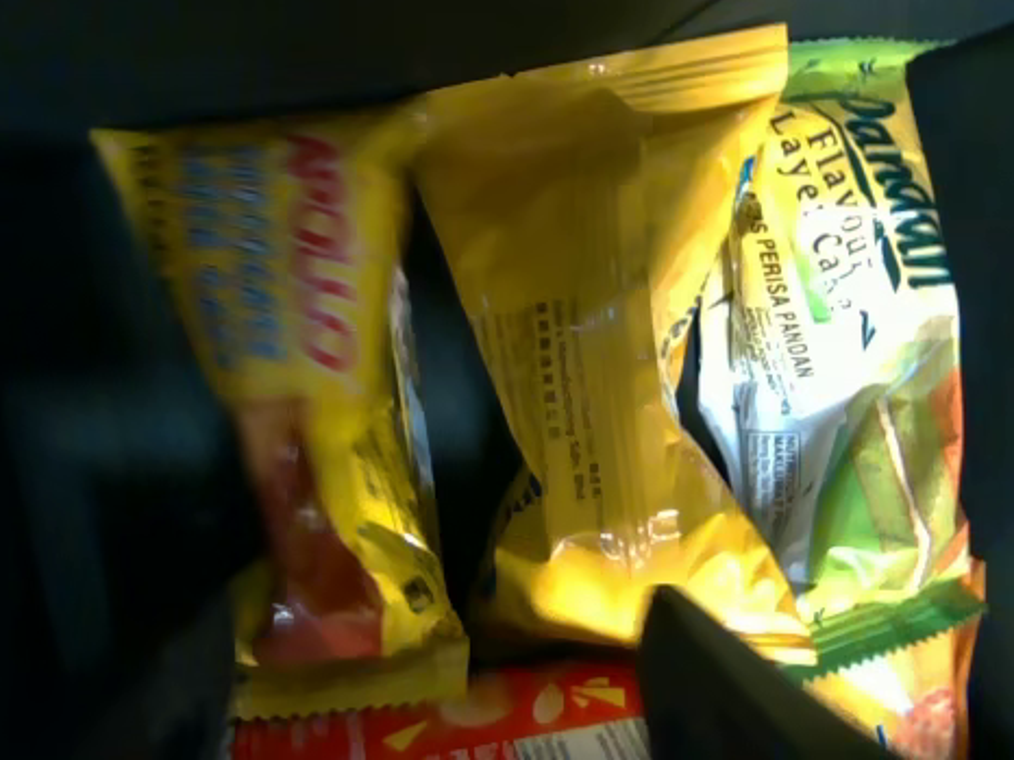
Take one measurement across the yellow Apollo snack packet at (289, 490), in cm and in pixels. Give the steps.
Real size ≈ 9.4 cm
Opposite edges: (253, 122), (311, 710)
Apparent size = √((311 - 253)² + (710 - 122)²) = 591 px
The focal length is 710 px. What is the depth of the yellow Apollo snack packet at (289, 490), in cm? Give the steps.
Distance = focal length × real size / apparent size = 710 × 9.4 / 591 = 11.3 cm
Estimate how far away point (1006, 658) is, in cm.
15.4
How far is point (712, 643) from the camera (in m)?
0.07
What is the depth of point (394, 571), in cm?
11.3
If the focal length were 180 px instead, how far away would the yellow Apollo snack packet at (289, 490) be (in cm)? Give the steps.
Distance = focal length × real size / apparent size = 180 × 9.4 / 591 = 2.9 cm
